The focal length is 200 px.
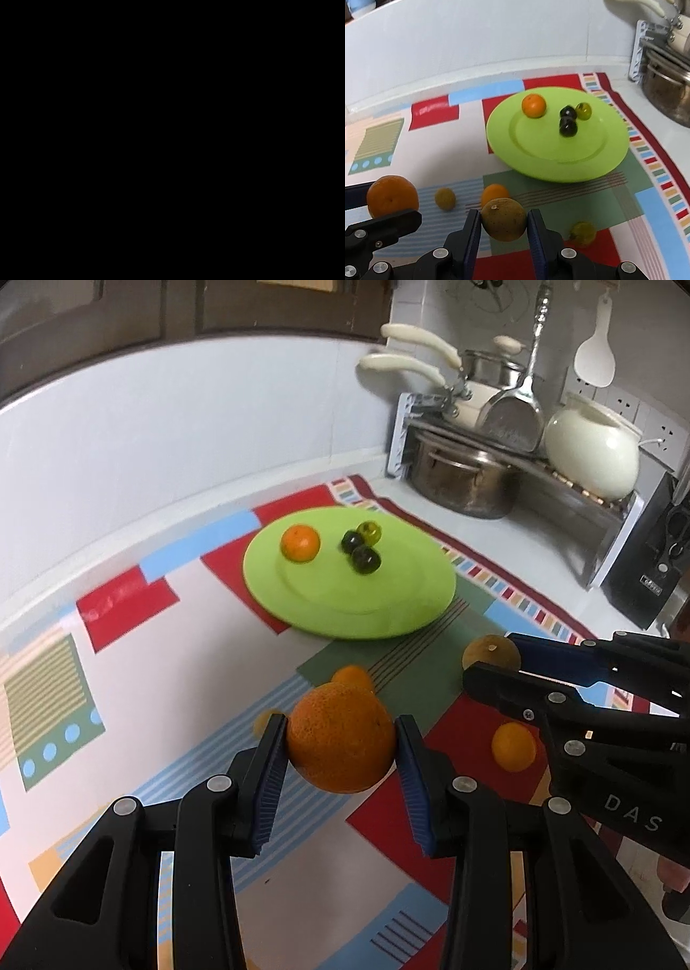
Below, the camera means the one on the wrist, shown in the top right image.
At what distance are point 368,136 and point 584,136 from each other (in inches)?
16.91

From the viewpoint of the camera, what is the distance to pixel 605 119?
12.47 inches

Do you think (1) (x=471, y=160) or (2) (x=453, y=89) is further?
(2) (x=453, y=89)

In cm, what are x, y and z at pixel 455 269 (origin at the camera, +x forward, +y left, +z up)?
(6.6, 2.4, -5.1)

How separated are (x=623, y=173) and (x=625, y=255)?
11.7cm

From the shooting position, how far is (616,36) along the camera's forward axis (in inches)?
15.56

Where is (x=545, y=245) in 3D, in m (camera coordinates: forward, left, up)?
(0.081, -0.013, -0.046)

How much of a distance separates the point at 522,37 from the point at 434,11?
0.182 m

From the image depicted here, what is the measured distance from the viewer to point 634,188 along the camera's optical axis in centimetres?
23.3

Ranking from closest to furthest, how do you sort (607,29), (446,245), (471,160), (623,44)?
(446,245) < (471,160) < (607,29) < (623,44)

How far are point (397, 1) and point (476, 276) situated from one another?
45.3 cm

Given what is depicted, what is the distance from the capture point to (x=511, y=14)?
34.0 centimetres

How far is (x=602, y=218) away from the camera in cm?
20.8

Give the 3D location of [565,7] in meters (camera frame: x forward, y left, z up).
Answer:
(0.343, -0.101, 0.271)

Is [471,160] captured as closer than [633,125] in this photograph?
Yes

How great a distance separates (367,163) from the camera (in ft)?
0.983

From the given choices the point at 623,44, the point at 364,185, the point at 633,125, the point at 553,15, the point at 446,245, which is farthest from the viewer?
the point at 623,44

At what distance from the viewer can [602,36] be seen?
1.293 feet

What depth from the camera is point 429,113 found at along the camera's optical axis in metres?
0.383

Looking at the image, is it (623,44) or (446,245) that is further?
(623,44)

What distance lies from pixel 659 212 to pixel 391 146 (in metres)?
0.442

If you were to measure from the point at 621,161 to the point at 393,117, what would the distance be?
0.437m

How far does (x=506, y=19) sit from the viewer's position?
345mm
